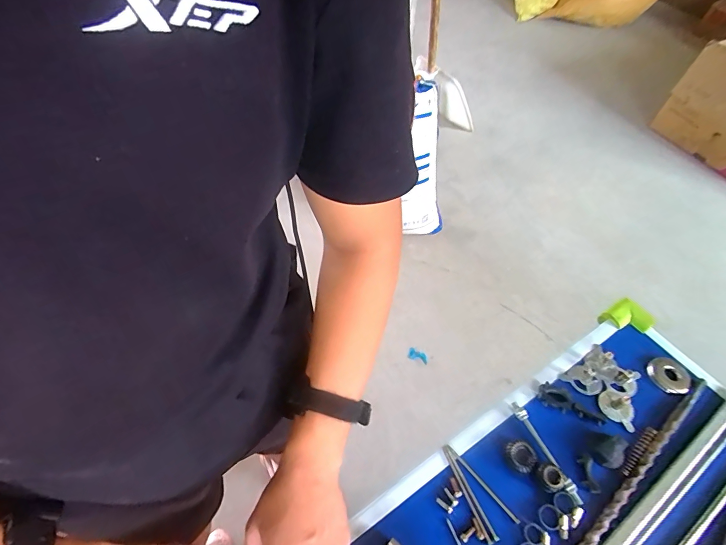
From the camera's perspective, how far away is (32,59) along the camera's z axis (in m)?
0.116

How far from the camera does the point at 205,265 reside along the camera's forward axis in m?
0.207

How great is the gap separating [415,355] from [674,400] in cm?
86.2

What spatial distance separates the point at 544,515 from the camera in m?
0.436

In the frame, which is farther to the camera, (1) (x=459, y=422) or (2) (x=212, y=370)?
(1) (x=459, y=422)

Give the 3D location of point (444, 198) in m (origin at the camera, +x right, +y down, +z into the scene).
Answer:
(0.395, -0.360, 1.831)

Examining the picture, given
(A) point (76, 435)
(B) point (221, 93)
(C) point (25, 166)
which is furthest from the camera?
(A) point (76, 435)

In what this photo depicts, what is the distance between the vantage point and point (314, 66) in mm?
184

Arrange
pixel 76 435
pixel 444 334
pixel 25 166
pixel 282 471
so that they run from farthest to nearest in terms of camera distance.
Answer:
1. pixel 444 334
2. pixel 282 471
3. pixel 76 435
4. pixel 25 166

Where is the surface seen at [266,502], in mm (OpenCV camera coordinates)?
(-89, 212, 348)

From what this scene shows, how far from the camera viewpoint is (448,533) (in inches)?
16.85

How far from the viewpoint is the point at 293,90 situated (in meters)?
0.186

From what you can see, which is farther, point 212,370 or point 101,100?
point 212,370

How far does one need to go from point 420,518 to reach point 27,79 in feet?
1.641

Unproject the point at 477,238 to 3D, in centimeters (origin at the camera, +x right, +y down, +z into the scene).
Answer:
(50.5, -15.0, 166.2)

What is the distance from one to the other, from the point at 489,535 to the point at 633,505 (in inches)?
6.97

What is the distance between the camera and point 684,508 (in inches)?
17.85

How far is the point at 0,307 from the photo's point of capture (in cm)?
15.4

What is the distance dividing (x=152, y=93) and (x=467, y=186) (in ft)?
5.904

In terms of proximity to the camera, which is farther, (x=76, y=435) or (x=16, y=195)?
(x=76, y=435)

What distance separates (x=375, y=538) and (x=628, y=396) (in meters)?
0.390

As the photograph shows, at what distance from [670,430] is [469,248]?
1195 mm

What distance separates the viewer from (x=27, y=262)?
0.489ft
